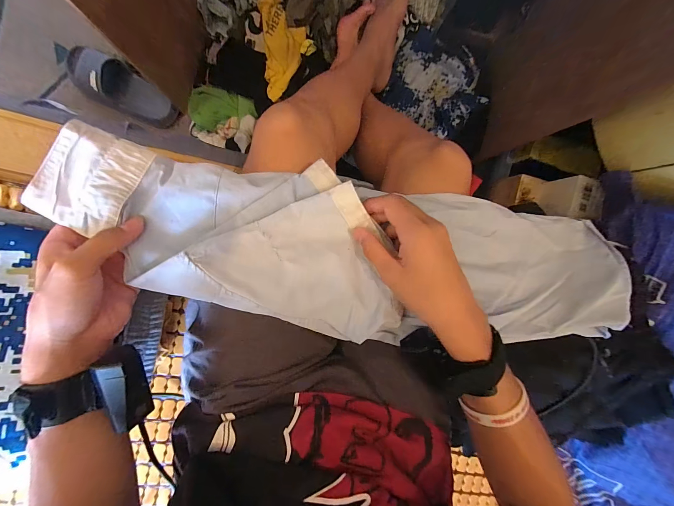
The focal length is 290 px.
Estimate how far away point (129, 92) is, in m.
0.733
